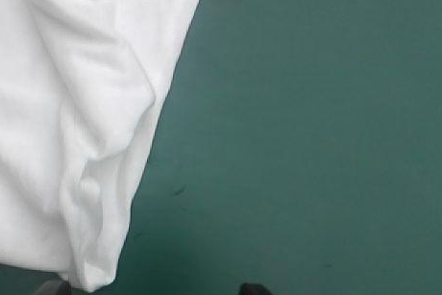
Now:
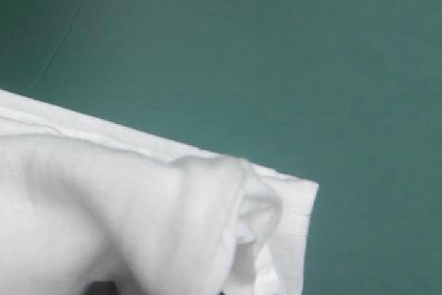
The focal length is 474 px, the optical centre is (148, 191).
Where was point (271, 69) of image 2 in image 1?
out of view
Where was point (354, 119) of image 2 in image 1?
out of view
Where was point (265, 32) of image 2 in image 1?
out of view
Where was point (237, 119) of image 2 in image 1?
out of view
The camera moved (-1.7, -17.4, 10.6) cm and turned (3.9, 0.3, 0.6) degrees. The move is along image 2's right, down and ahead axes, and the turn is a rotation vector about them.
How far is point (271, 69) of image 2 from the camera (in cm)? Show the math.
Same point in image 1: out of view, so can't triangulate
Estimated depth: about 18.0 cm
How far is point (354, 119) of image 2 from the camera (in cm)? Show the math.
Same point in image 1: out of view, so can't triangulate
Estimated depth: about 17.8 cm
